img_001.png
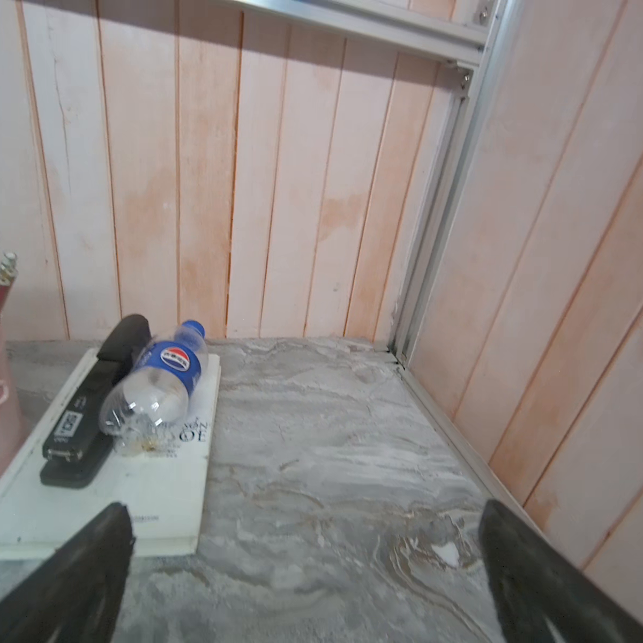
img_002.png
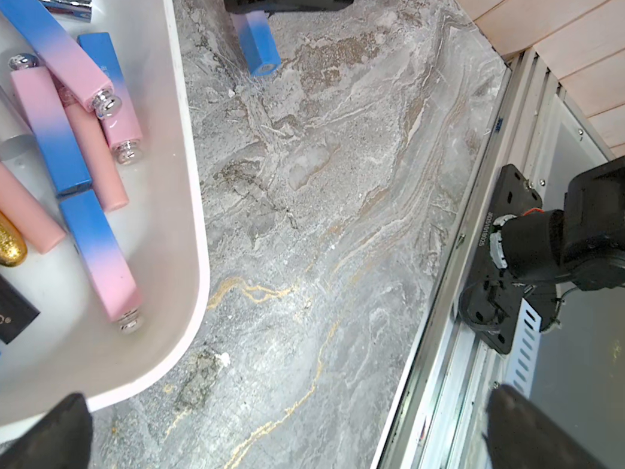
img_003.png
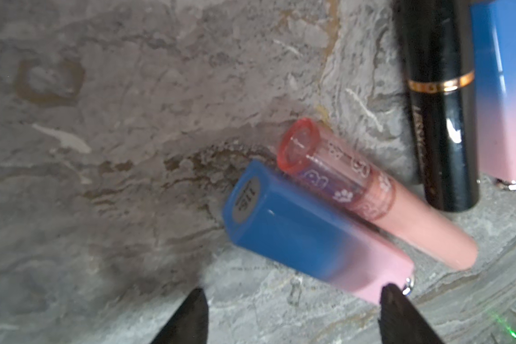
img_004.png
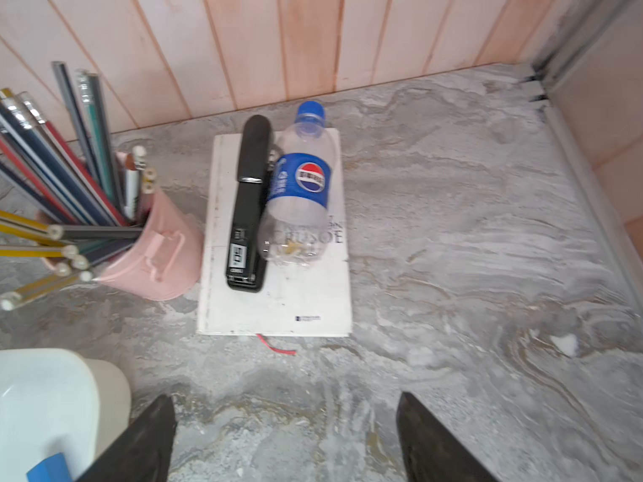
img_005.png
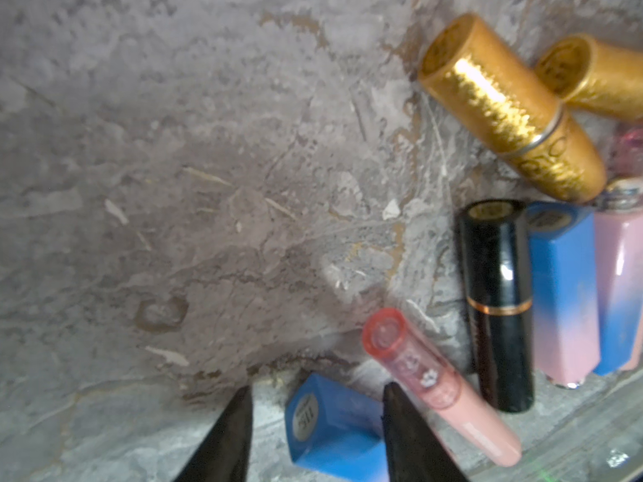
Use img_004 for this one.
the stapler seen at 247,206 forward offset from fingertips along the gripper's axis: 18.6 cm
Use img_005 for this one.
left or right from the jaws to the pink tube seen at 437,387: Right
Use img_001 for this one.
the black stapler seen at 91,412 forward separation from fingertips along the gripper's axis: 15.8 cm
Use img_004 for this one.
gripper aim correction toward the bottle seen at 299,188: 0.9 cm to the right, 2.3 cm up
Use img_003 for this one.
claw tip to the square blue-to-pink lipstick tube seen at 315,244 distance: 1.9 cm
